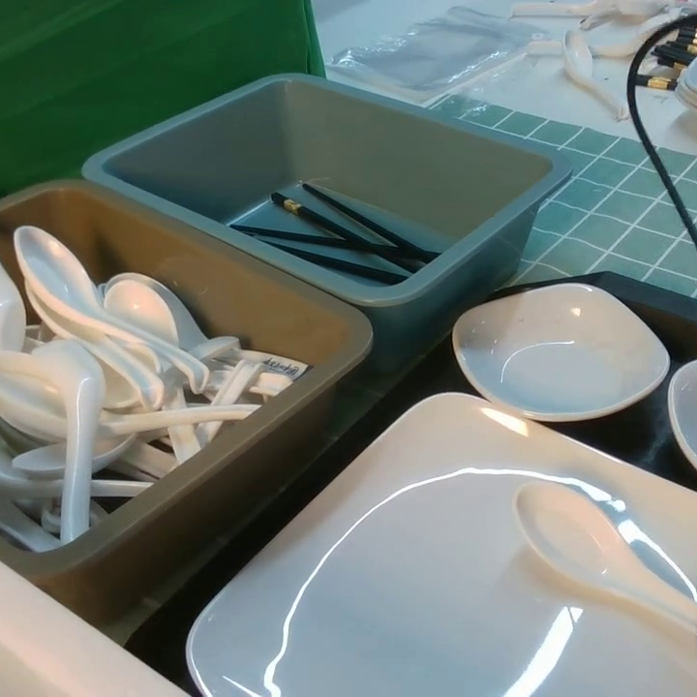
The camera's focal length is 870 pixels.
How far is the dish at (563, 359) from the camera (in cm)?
57.7
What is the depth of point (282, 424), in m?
0.437
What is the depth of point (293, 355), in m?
0.524
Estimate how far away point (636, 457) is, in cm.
51.6
